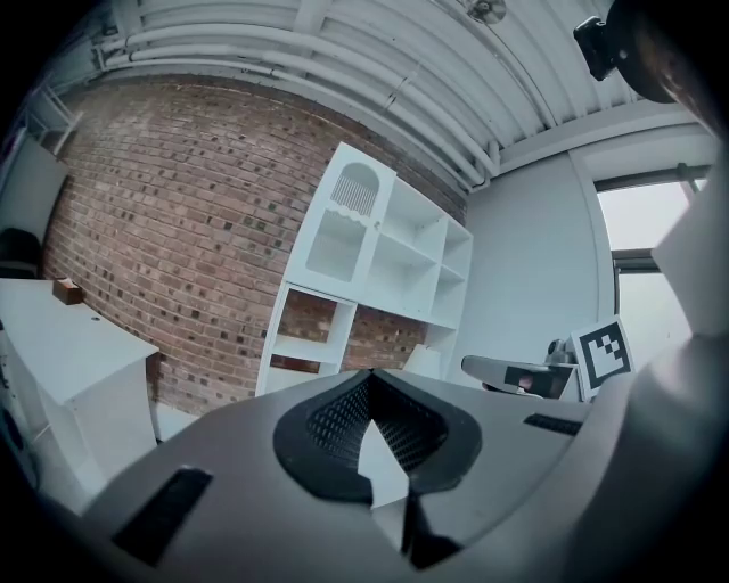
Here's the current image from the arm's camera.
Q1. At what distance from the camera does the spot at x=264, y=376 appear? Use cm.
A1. about 52.3cm

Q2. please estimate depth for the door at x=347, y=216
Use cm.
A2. about 63.3cm

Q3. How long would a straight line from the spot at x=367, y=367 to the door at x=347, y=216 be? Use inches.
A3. about 34.6in

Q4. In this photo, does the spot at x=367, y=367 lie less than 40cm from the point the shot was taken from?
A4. no

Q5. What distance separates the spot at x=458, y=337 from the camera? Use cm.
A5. about 128.2cm

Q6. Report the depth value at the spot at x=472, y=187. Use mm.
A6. about 1317mm

